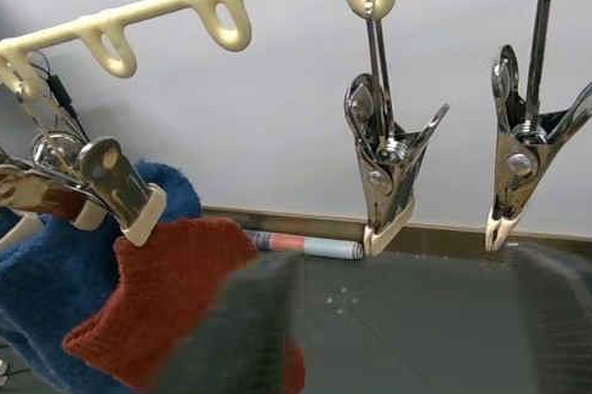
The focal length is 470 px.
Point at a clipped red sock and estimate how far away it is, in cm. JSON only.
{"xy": [172, 278], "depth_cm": 19.7}
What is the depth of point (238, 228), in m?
0.219
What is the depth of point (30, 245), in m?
0.182
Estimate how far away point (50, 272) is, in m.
0.189
